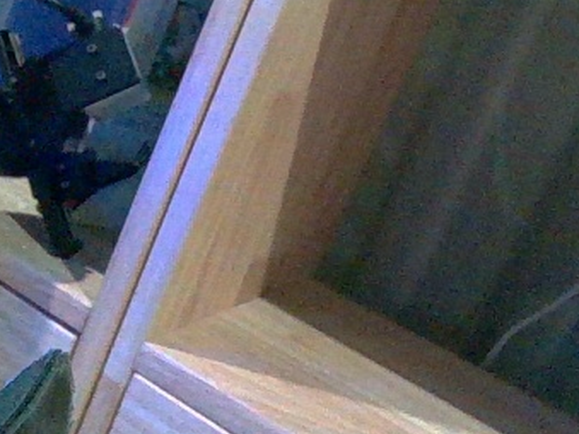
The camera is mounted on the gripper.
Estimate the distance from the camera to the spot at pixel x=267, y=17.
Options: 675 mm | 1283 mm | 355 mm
355 mm
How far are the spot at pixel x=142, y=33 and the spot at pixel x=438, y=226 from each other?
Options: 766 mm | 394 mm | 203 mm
394 mm
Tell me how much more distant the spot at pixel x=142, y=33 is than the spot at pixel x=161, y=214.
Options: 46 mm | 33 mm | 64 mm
64 mm
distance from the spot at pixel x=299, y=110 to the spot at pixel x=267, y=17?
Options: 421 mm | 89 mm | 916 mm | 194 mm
89 mm
